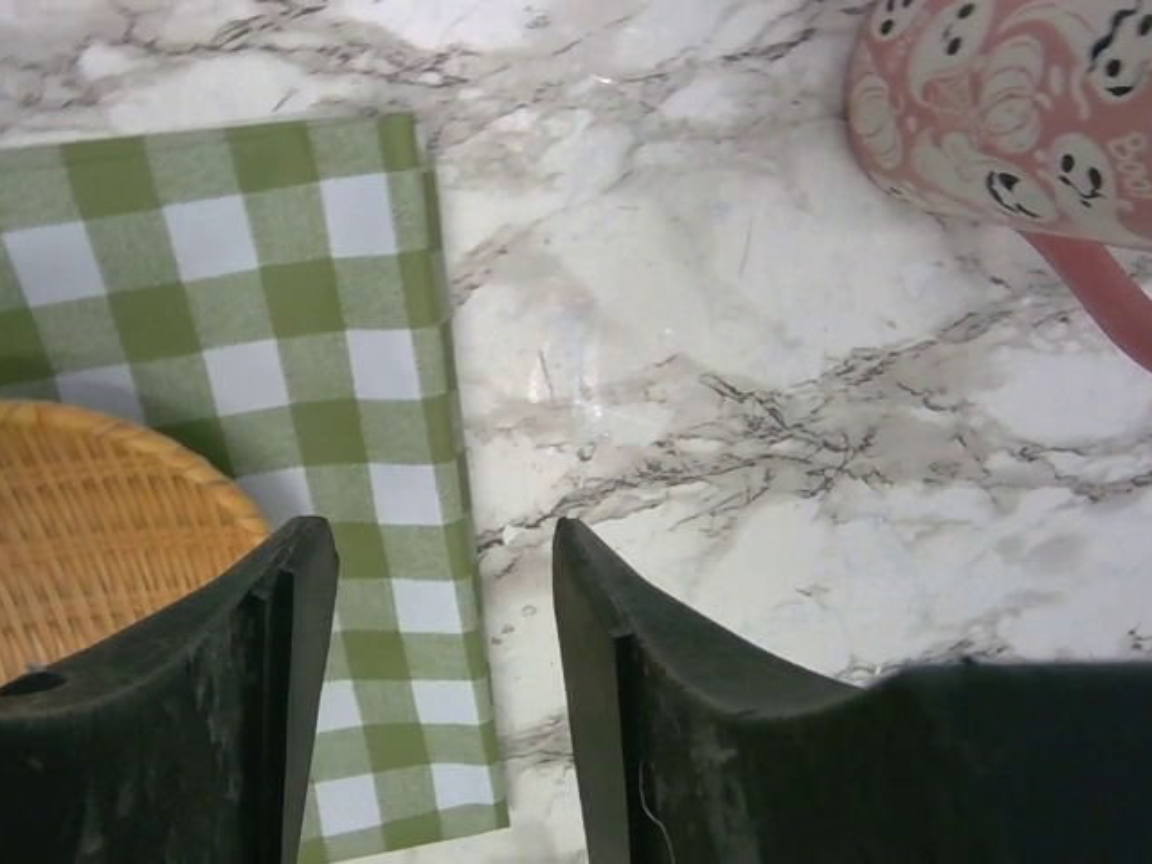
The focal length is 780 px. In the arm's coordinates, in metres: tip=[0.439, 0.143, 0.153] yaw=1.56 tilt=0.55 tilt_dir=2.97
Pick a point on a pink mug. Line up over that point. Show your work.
Pink mug: at (1035, 110)
Going straight down, the gripper lands at: (419, 381)
Gap right in the picture ≈ 0.144 m
Gap up in the picture ≈ 0.079 m
Picture right, in the arm's axes = (cos(yaw), sin(yaw)) = (cos(1.56), sin(1.56)) = (0.011, 1.000)
Picture up, in the arm's axes = (-sin(yaw), cos(yaw)) = (-1.000, 0.011)
Move = gap right × picture right + gap up × picture up = 0.144 × (0.011, 1.000) + 0.079 × (-1.000, 0.011) = (-0.077, 0.145) m
New position = tip + move = (0.439, 0.143) + (-0.077, 0.145) = (0.362, 0.288) m
Length of the move = √((-0.077)² + 0.145²) = 0.164 m
Lined up before the move (within 0.02 m)? 0.164 ≥ 0.02, so no
